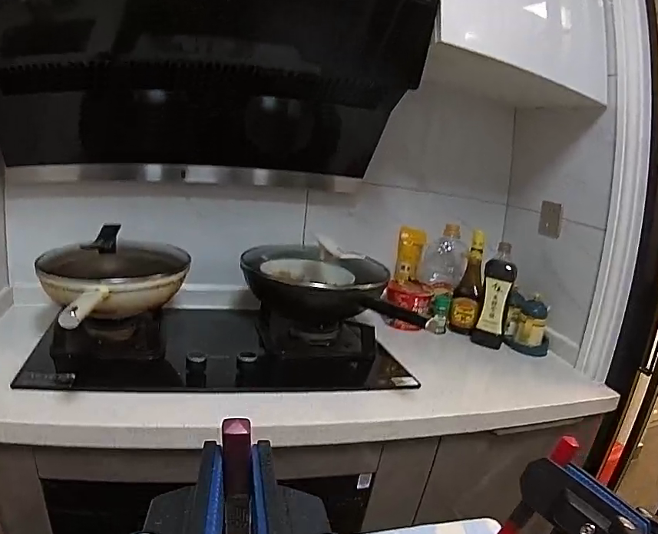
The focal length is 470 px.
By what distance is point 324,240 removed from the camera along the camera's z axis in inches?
39.07

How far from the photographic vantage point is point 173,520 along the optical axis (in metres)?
0.078

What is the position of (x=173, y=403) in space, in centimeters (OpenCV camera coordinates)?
(-25.0, 22.1, 71.5)

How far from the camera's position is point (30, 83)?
790 millimetres

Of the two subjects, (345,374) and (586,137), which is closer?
(345,374)

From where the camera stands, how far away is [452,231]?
1309 millimetres

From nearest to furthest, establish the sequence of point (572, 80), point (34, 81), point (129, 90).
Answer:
point (34, 81), point (129, 90), point (572, 80)

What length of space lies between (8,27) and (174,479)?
2.843 feet

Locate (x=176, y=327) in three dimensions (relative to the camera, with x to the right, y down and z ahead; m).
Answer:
(-0.344, 0.137, 1.029)

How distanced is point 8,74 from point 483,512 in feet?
4.542

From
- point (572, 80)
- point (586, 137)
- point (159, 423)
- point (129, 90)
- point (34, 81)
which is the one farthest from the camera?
point (586, 137)

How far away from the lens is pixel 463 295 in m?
1.240

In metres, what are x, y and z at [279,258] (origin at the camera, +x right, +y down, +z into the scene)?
(-0.107, -0.018, 1.038)

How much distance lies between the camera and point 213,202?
117.7cm

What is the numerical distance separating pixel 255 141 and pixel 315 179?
190 mm

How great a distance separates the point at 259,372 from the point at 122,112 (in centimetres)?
63.5

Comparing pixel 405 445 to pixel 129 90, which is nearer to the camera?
pixel 405 445

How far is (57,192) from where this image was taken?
104.3cm

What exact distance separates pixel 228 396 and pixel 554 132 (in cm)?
114.1

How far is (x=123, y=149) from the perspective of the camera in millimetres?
1000

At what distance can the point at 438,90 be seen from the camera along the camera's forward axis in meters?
1.308

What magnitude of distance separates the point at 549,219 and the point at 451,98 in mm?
445
